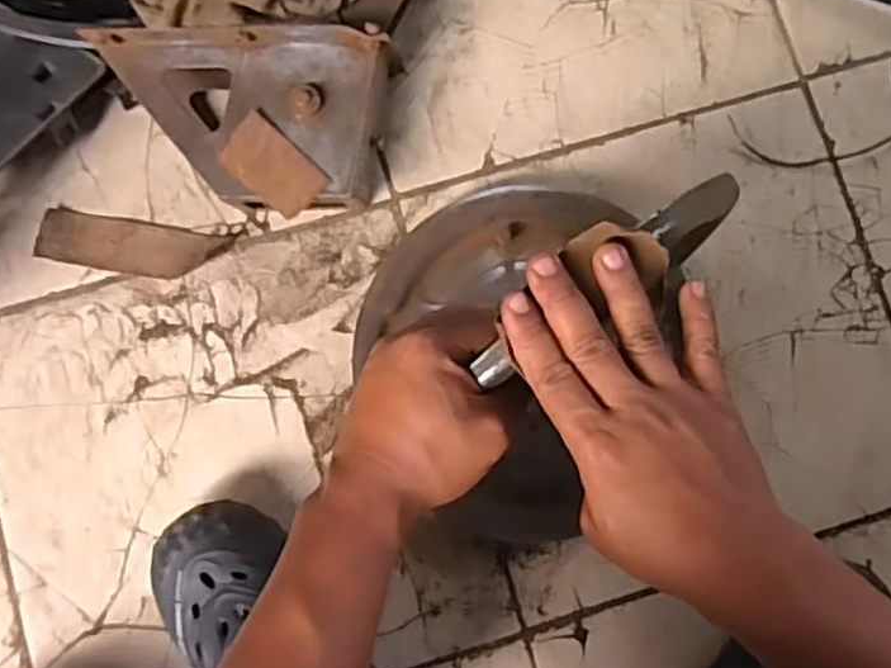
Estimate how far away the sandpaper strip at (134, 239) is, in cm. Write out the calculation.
Edges: (38, 227), (220, 255)
Real size ≈ 16.9 cm
Size in pixels = sqrt((220 - 38)^2 + (255 - 227)^2) = 184 px
Focal length ≈ 780 px
Distance = focal length * real size / size in pixels = 780 * 16.9 / 184 = 71.6 cm
